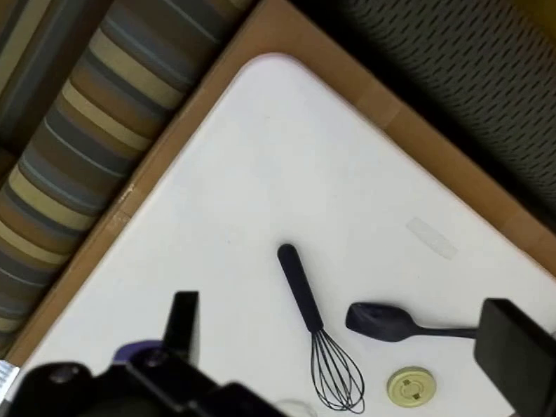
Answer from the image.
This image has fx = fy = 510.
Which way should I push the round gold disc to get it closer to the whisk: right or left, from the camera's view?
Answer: left
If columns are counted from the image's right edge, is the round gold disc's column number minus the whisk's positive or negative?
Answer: negative
